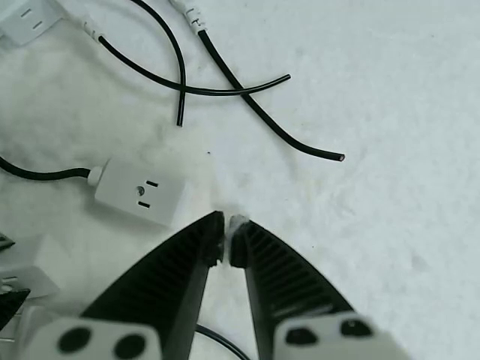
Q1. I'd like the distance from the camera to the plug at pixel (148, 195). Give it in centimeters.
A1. 18.2 cm.

